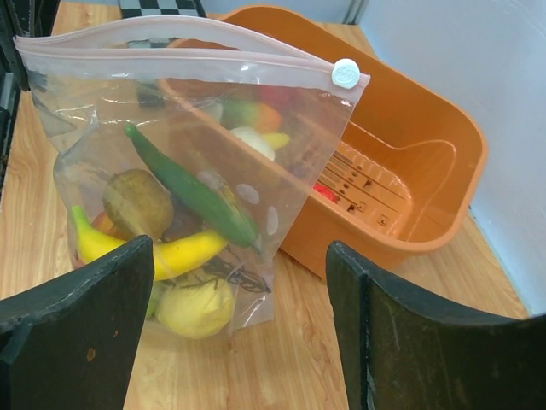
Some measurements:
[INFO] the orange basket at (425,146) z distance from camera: 54.9 centimeters
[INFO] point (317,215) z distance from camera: 37.6 centimeters
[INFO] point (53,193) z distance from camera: 46.7 centimeters
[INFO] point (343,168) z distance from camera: 59.6 centimeters
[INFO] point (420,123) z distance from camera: 53.9 centimeters
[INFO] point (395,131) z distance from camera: 56.8 centimeters
